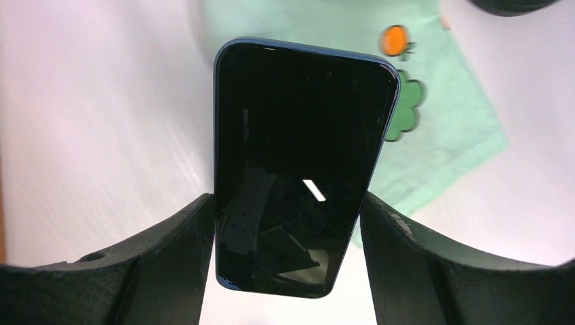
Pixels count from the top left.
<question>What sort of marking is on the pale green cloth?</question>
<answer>an orange and green design</answer>
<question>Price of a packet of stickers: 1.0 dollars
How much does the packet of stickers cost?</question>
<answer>1.0 dollars</answer>
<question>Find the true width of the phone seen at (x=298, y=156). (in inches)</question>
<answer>3</answer>
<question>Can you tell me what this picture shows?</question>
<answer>A dark, glossy phone is held between two black gripper fingers above a pale surface with a mint green cloth on it.</answer>
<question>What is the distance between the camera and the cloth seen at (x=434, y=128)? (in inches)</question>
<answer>8</answer>
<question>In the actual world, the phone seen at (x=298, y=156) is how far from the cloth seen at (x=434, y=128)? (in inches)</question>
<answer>5</answer>
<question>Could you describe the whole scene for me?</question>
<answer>Two black gripper fingers hold a phone with a dark, shiny face in the middle of the view. Behind it, a mint green cloth with an orange and green design lies on a whitish surface. Part of a dark, rounded object shows in the top right corner.</answer>
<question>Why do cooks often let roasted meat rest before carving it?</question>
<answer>Resting helps the meat hold on to more of its juices when it is cut.</answer>
